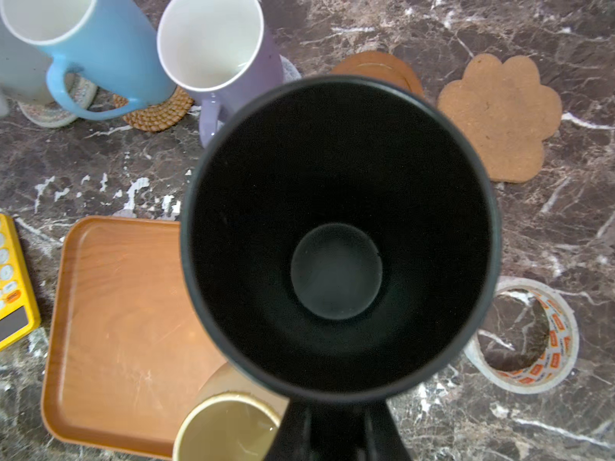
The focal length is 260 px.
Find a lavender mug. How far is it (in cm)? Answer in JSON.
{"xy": [217, 52], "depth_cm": 25.4}
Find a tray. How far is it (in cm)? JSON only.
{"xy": [133, 357], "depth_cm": 27.8}
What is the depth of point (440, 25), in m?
0.277
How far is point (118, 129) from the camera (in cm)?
30.6
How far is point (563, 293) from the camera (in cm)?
24.5
